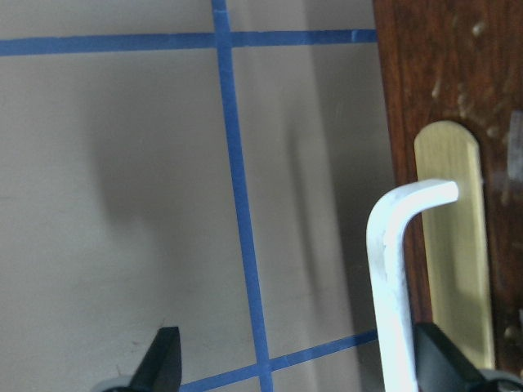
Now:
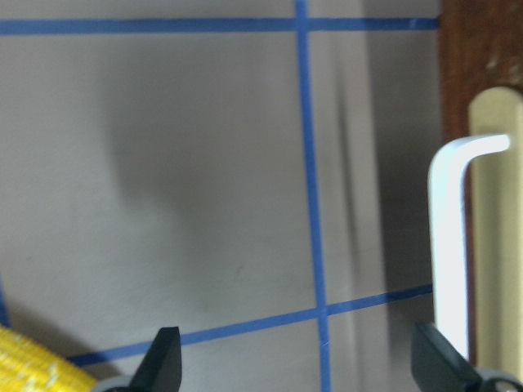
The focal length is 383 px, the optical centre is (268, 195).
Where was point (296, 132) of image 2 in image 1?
[222, 163]
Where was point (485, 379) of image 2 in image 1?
on the gripper
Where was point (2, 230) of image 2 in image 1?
out of view
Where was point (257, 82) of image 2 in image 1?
[170, 107]
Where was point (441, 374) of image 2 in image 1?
on the gripper
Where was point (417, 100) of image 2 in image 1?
[364, 122]
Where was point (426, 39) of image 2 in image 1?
[370, 54]
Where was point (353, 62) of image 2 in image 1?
[286, 81]
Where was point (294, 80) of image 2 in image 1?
[216, 103]
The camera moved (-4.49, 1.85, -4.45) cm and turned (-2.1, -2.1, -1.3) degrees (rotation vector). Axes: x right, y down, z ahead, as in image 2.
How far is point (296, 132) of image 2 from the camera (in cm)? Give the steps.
In image 1: (222, 163)
Lens distortion: small
Without the rotation = (222, 163) rotated by (2.1, 2.1, 1.3) degrees = (237, 148)
Shift in x = 237 - 296 = -59 px
Pixels from centre = 237 - 268 = -31 px
Depth = (focal length * move right - pixels from centre * move ahead) / shift = (383 * (-4.49) - (-31) * (-4.45)) / (-59) = (-1719.67 - 137.95) / (-59) = -1857.62 / (-59) = 31.5 cm
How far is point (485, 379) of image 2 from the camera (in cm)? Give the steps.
In image 1: it moves with the camera, so can't triangulate
Estimated depth: about 10.5 cm
